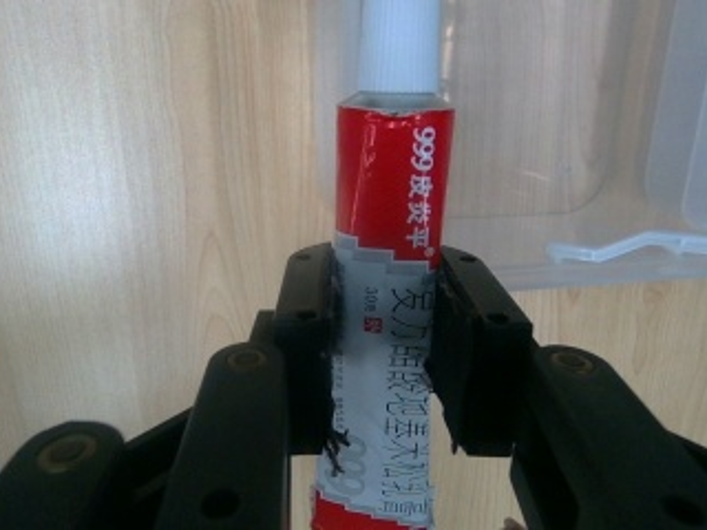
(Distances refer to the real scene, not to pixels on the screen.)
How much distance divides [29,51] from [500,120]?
23.5 centimetres

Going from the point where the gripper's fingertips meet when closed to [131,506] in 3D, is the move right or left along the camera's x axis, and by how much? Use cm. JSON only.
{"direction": "left", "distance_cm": 3.2}

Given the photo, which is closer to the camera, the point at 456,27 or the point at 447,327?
the point at 447,327

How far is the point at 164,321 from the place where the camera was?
257 millimetres

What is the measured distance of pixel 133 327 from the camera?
0.254m

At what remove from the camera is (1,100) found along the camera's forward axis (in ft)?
0.692

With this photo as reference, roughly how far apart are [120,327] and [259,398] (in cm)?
22.0

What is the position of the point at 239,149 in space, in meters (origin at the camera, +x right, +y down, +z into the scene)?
(-0.058, -0.059, 0.241)

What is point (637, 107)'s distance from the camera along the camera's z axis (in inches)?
11.21

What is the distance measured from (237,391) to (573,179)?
27.6cm

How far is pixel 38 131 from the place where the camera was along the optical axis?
0.218 metres

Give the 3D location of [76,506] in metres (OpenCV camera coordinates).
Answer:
(-0.029, 0.025, 0.048)

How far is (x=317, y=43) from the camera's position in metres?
0.235

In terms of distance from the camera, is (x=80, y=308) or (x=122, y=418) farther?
(x=122, y=418)

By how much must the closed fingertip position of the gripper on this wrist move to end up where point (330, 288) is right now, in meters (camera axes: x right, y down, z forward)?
(-0.008, -0.002, -0.022)

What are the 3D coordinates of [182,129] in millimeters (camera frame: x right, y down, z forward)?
(-84, -67, 232)

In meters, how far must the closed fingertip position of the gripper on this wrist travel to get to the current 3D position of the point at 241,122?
0.159

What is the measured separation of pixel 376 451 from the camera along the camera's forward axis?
0.096m

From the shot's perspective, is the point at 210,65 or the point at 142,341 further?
the point at 142,341

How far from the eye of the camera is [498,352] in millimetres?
77

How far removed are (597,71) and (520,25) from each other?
5.5 centimetres

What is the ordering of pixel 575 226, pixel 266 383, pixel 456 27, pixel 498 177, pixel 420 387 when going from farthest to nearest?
pixel 575 226 > pixel 498 177 > pixel 456 27 > pixel 420 387 > pixel 266 383

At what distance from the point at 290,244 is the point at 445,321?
181 millimetres

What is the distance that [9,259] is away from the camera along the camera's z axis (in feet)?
0.755

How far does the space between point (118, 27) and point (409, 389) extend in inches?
8.43

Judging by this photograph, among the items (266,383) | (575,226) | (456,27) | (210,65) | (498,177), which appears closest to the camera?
(266,383)

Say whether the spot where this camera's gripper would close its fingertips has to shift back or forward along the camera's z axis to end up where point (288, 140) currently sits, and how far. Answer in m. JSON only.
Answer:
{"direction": "forward", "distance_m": 0.133}
